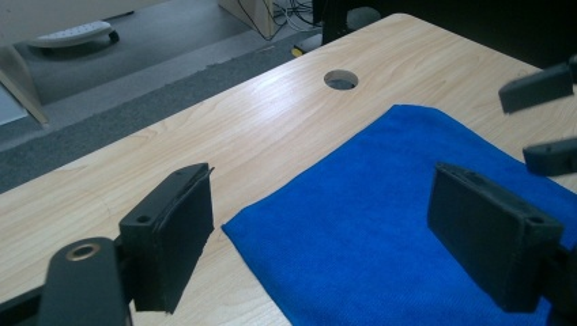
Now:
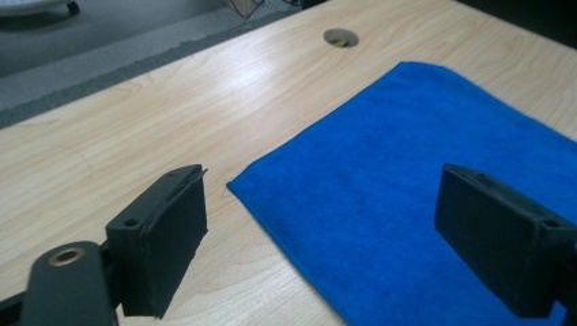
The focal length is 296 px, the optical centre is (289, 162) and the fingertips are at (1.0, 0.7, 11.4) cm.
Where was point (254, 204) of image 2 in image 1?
[242, 246]
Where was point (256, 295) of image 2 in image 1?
out of view
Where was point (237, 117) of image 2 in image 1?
[237, 163]
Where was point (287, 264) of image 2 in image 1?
[270, 306]
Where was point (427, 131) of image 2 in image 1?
[414, 177]
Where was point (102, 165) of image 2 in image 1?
[119, 208]
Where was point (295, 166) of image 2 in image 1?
[284, 212]
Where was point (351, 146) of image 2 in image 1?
[338, 192]
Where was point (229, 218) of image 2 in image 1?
[221, 261]
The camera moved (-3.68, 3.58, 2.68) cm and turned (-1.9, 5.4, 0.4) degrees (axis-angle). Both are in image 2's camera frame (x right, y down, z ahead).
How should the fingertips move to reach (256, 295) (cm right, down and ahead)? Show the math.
In image 1: out of view, so can't triangulate
Estimated depth ≈ 19.6 cm
Right of the camera = (x − centre x) × depth / focal length = (256 − 289) × 19.6 / 296 = -2.2 cm
Down from the camera = (y − centre y) × depth / focal length = (295 − 162) × 19.6 / 296 = 8.8 cm
Offset = (right, down, depth) − fingertips = (-2.2, 8.8, 19.6) − (1.0, 0.7, 11.4) = (-3.2, 8.1, 8.2) cm
Between the fingers? no
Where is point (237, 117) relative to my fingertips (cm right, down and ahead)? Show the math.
In image 1: (237, 163)
Lens distortion: small
Corrected for the turn = (237, 163) rotated by (1.9, -5.4, -0.4) degrees = (208, 154)
Disparity in y = 154 − 117 = 37 px
Pixels from centre = 154 − 162 = -8 px
Depth = (focal length × move down − pixels from centre × move ahead) / disparity = (296 × 3.58 − (-8) × 2.68) / 37 = (1059.68 − (-21.44)) / 37 = 1081.12 / 37 = 29.2 cm
Right of the camera = (x − centre x) × depth / focal length = (237 − 289) × 29.2 / 296 = -5.1 cm
Down from the camera = (y − centre y) × depth / focal length = (117 − 162) × 29.2 / 296 = -4.4 cm
Offset = (right, down, depth) − fingertips = (-5.1, -4.4, 29.2) − (1.0, 0.7, 11.4) = (-6.1, -5.1, 17.8) cm
Between the fingers? no
